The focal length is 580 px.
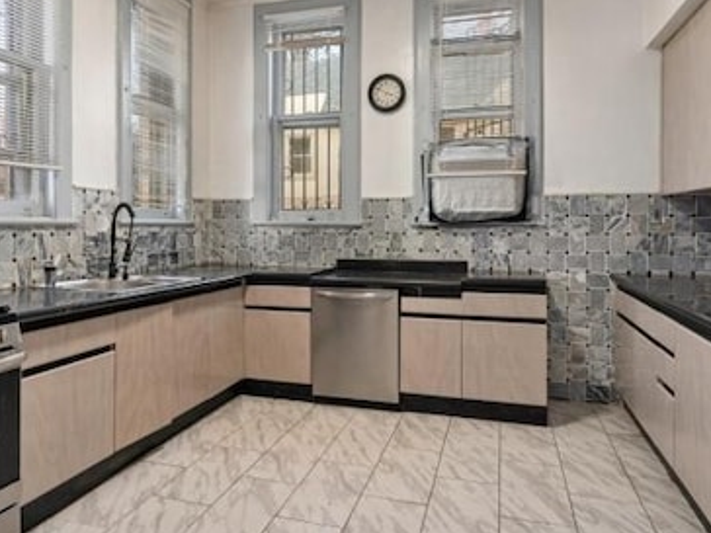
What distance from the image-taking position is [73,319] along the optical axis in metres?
2.28

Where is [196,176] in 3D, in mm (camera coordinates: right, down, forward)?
(-1237, -701, 4419)

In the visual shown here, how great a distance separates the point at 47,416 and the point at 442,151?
2859 millimetres

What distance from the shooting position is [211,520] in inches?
91.6

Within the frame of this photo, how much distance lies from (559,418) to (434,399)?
28.9 inches

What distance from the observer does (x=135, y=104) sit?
12.0 ft

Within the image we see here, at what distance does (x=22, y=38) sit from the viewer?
2725 millimetres

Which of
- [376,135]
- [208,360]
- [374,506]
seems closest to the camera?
[374,506]

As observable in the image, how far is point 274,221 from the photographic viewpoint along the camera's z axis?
445 centimetres

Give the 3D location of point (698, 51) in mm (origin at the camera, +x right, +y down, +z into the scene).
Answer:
(1709, -1082, 2958)

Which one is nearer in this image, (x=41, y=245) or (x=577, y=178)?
(x=41, y=245)

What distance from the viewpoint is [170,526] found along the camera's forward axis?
7.45 feet

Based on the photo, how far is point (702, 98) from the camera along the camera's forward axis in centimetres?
290

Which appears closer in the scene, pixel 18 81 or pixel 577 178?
pixel 18 81

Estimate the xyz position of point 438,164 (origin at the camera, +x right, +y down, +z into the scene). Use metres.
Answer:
(0.56, -0.70, 3.99)

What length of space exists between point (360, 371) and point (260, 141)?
6.32ft

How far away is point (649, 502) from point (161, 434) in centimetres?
225

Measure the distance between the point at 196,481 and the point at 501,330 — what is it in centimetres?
188

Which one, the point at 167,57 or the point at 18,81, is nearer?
the point at 18,81

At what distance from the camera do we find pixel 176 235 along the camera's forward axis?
4.13 meters

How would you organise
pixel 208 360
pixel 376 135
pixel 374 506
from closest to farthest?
1. pixel 374 506
2. pixel 208 360
3. pixel 376 135

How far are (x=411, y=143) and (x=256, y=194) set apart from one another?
49.2 inches

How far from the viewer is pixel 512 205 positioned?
3902 mm
